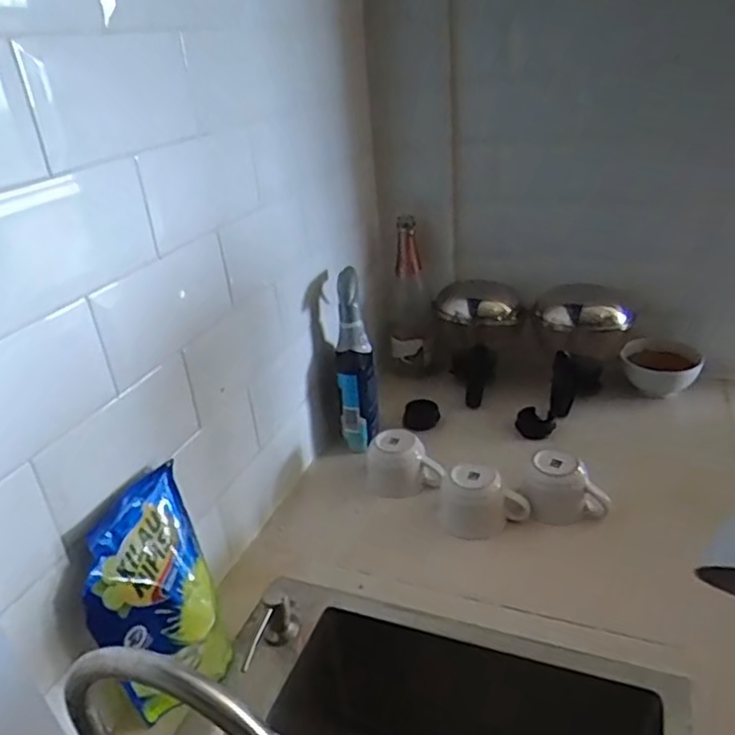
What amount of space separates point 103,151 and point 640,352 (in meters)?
0.918

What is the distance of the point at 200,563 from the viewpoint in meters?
0.646

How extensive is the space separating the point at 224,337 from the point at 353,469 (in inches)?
12.63

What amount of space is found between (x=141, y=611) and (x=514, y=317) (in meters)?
0.732

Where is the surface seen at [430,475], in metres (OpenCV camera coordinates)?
(0.088, 0.152, 0.889)

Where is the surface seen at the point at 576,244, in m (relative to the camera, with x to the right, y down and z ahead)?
(0.346, -0.203, 1.047)

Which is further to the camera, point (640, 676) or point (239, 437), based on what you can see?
point (239, 437)

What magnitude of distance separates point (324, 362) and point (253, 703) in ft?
1.624

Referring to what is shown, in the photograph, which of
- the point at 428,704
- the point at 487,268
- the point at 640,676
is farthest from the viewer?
the point at 487,268

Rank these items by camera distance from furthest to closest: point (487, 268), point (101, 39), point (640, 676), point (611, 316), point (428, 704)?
point (487, 268) → point (611, 316) → point (428, 704) → point (640, 676) → point (101, 39)

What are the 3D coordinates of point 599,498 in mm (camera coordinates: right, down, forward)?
(296, 168, 809)

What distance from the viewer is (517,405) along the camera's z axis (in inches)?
42.88

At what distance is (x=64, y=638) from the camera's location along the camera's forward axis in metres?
0.548

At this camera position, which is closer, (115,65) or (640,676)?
(115,65)

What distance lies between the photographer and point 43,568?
20.33 inches

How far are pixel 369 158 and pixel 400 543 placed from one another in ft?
2.053

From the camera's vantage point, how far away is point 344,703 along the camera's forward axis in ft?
2.503

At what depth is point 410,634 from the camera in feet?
2.267

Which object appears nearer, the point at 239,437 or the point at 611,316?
the point at 239,437

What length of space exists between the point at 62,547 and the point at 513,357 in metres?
0.770

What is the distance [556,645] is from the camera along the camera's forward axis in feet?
2.168

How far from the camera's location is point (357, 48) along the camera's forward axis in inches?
40.62

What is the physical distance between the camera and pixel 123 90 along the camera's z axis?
22.36 inches
